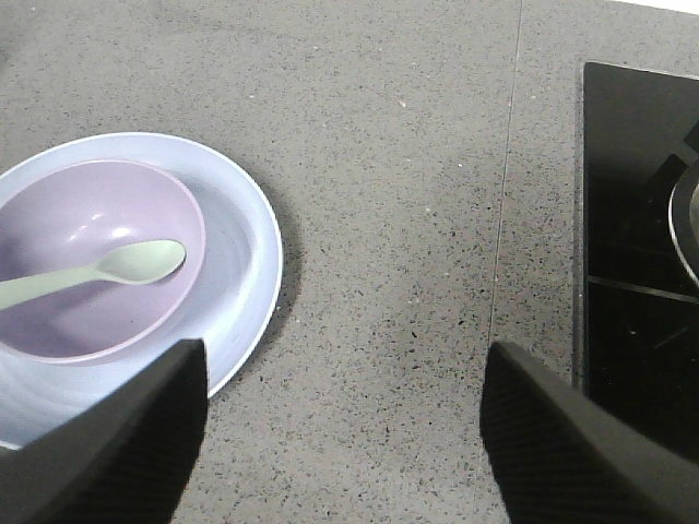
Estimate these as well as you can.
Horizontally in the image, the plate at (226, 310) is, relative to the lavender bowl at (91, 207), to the right.
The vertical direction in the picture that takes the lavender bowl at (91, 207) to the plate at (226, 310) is down.
